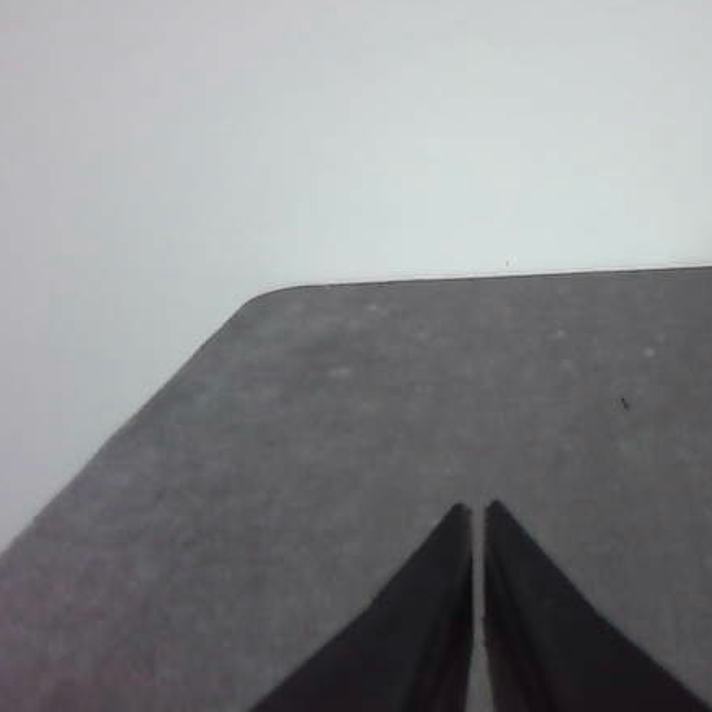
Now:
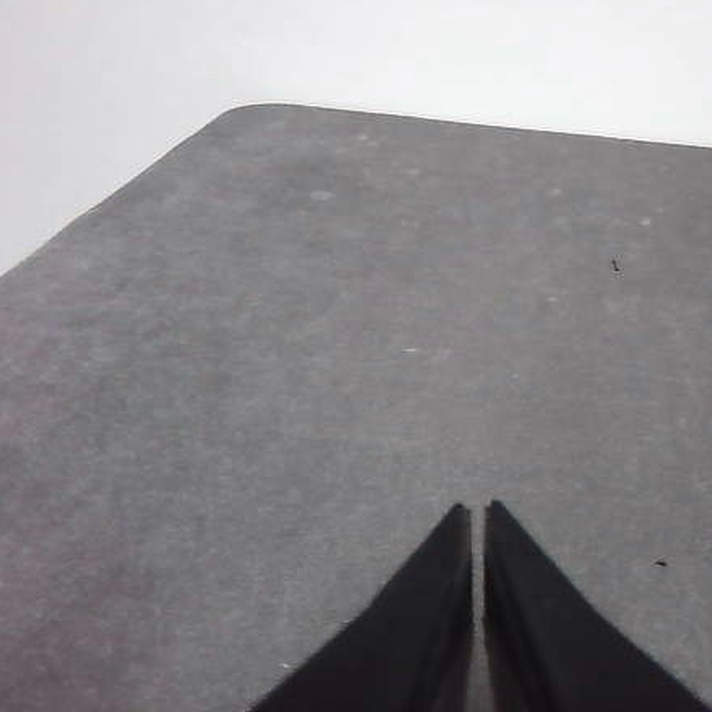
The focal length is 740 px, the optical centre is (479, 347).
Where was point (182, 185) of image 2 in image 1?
[210, 383]
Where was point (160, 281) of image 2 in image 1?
[196, 485]
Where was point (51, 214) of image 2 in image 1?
[93, 416]
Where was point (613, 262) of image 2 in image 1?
[622, 399]
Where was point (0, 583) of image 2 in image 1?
out of view
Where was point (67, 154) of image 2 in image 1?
[105, 359]
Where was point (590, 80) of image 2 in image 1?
[577, 224]
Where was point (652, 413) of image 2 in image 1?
[678, 559]
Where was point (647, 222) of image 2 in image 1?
[650, 353]
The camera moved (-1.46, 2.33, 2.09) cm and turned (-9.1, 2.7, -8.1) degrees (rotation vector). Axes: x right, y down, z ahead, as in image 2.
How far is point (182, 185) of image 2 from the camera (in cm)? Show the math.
In image 1: (210, 383)
Lens distortion: small
With the camera's turn undone = (210, 383) rotated by (9.1, -2.7, 8.1) degrees = (173, 223)
Parallax in y = 223 - 185 = 38 px
Pixels from centre = 223 - 347 = -124 px
Depth = (focal length * move down - pixels from centre * move ahead) / parallax = (740 * 2.33 - (-124) * 2.09) / 38 = (1724.2 - (-259.16)) / 38 = 1983.36 / 38 = 52.2 cm
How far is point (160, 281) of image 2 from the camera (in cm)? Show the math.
In image 1: (196, 485)
Lens distortion: small
With the camera's turn undone = (196, 485) rotated by (9.1, -2.7, 8.1) degrees = (151, 324)
Parallax in y = 324 - 281 = 43 px
Pixels from centre = 324 - 347 = -23 px
Depth = (focal length * move down - pixels from centre * move ahead) / parallax = (740 * 2.33 - (-23) * 2.09) / 43 = (1724.2 - (-48.07)) / 43 = 1772.27 / 43 = 41.2 cm
